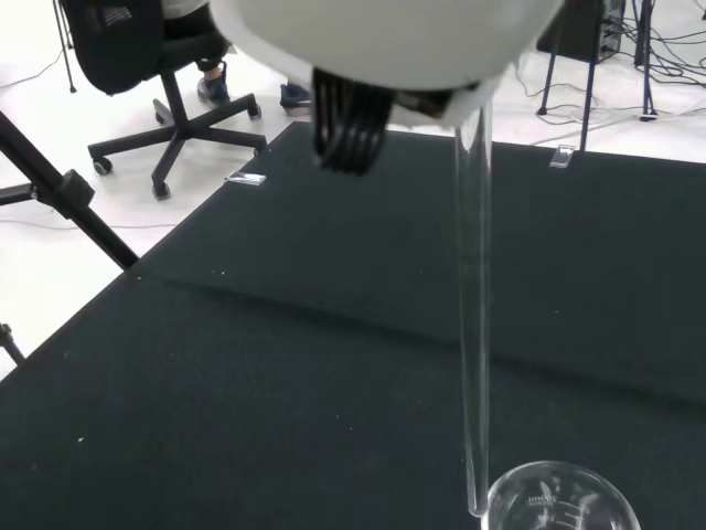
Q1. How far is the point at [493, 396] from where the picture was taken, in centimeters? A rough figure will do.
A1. 48

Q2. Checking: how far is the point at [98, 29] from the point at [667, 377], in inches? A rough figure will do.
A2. 70

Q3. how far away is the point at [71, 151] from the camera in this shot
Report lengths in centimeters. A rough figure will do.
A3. 246

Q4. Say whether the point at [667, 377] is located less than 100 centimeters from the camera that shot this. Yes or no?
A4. Yes.

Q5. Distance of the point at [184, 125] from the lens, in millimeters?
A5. 2285

